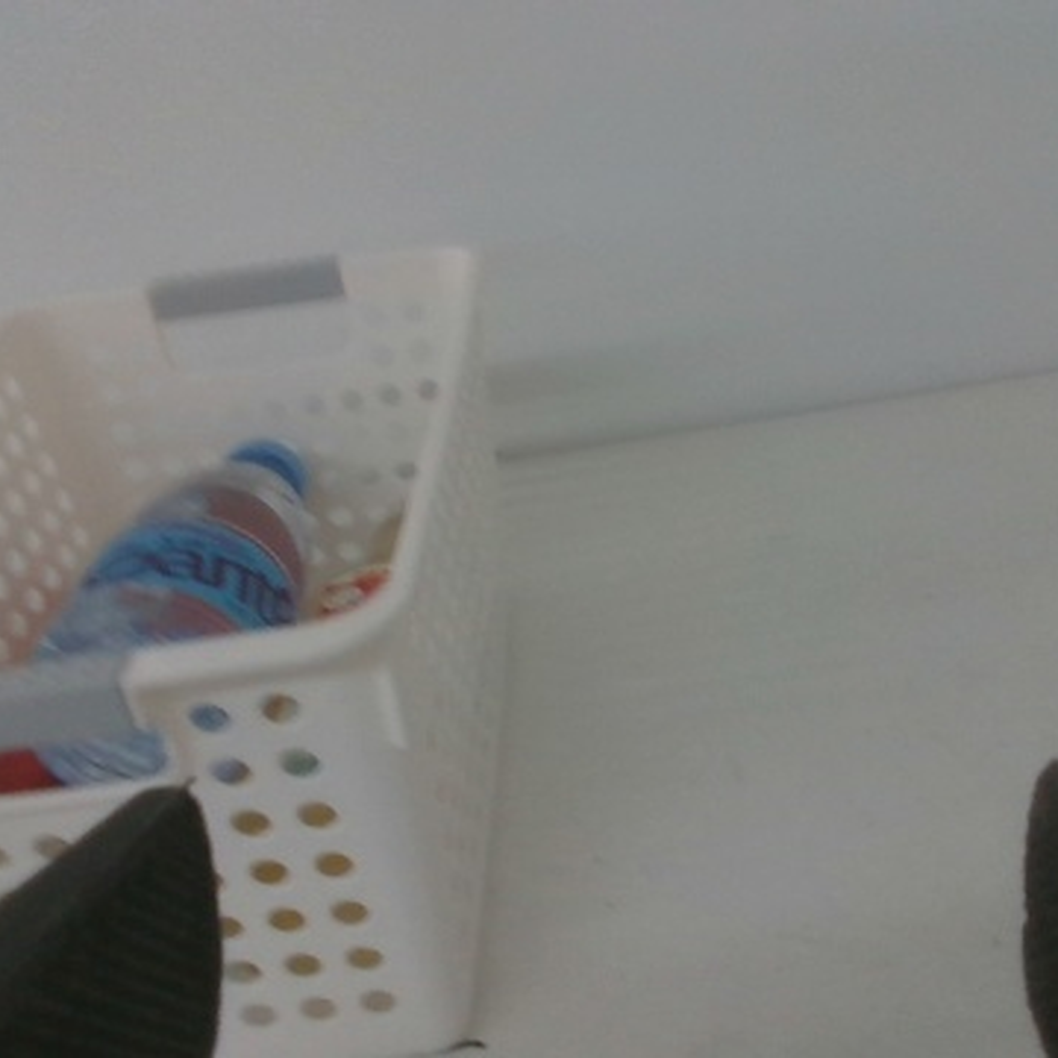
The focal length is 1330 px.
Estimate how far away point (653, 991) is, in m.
0.352
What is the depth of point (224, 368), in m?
0.504
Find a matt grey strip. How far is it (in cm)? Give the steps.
Location: (251, 289)
Edge pixels: (152, 303), (338, 277)
Span in pixels = √((338 − 152)² + (303 − 277)²) = 188 px
Real span ≈ 6.9 cm
Depth = focal length × real span / span in pixels = 1330 × 6.9 / 188 = 48.8 cm
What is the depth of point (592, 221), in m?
0.601
